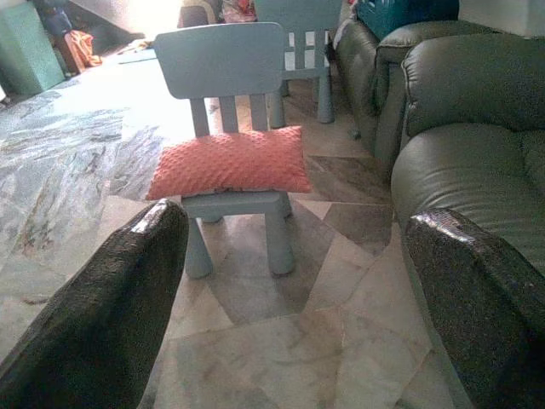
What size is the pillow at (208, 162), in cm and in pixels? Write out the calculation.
Physical size ≈ 39.8 cm
Edge pixels: (158, 165), (302, 159)
Size in the image = √((302 - 158)² + (165 - 159)²) = 144 px
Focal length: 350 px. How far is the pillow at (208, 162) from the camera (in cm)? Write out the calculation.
Depth = focal length × physical size / size in the image = 350 × 39.8 / 144 = 96.7 cm
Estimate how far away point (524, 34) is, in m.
0.834
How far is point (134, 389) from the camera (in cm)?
6.8
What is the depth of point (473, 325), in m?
0.073
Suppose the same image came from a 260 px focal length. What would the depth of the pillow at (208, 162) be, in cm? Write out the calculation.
Depth = focal length × physical size / size in the image = 260 × 39.8 / 144 = 71.9 cm
